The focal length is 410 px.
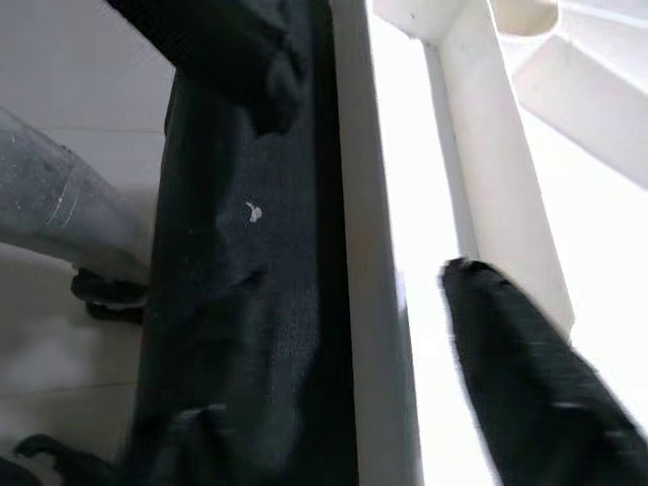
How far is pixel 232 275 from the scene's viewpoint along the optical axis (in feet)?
0.454

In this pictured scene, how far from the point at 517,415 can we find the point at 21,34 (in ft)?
3.688

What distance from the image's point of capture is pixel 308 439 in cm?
12.4

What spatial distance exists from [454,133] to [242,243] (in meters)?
0.135

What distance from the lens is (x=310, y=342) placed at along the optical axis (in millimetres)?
138

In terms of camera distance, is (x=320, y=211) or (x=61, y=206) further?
(x=61, y=206)

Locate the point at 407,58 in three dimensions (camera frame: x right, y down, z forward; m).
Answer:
(0.047, -0.101, 0.230)

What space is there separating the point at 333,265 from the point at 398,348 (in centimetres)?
4.9

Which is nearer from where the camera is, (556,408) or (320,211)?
(556,408)

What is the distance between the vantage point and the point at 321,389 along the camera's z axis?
132mm

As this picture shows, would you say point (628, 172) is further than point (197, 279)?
Yes

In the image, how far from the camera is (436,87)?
22.7 centimetres

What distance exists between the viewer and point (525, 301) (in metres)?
0.081

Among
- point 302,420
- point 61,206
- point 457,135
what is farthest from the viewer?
point 61,206

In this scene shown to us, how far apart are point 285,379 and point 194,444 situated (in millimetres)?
72

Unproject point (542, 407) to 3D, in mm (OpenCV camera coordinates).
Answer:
(34, 27, 64)

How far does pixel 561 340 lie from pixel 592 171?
210mm

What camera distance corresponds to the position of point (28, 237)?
0.349 meters

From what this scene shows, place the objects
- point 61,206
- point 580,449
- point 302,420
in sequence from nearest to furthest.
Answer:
1. point 580,449
2. point 302,420
3. point 61,206

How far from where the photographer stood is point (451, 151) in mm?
211

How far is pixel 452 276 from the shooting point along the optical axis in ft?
0.325

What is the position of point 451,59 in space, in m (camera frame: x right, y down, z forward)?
(0.071, -0.100, 0.228)
